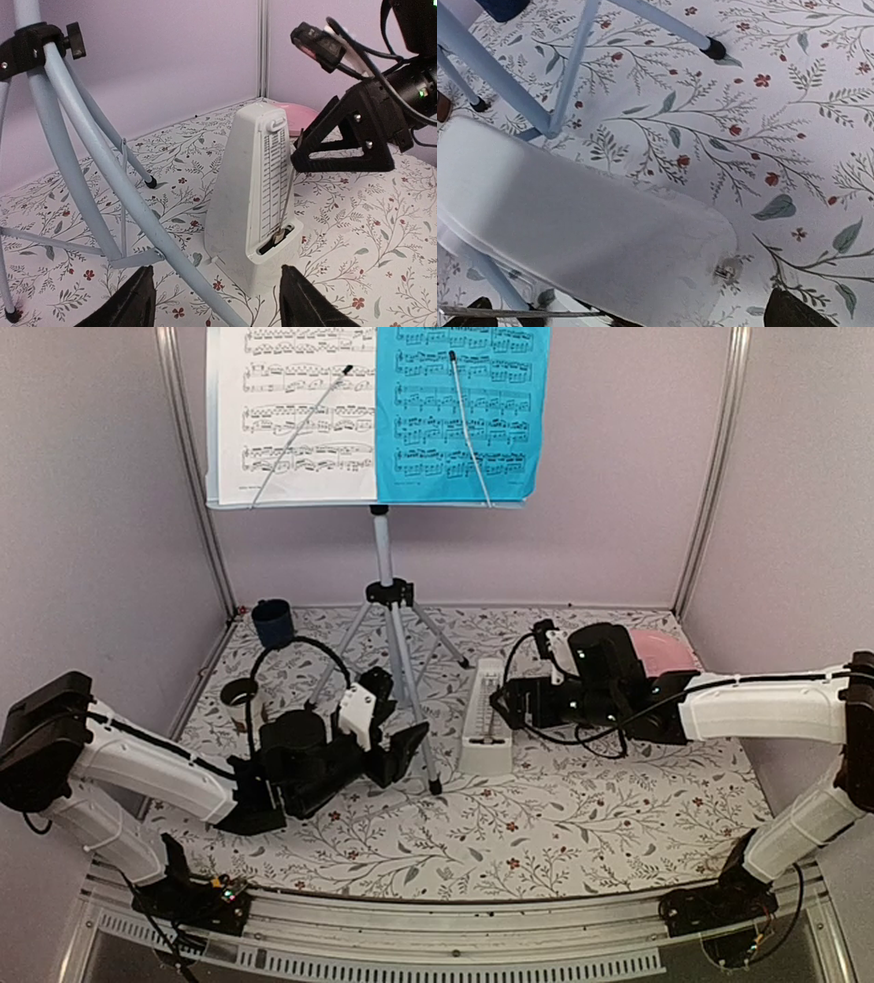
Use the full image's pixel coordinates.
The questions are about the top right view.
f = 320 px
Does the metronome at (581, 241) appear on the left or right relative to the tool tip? For alignment with the metronome at (581, 241), the direction of travel is left.
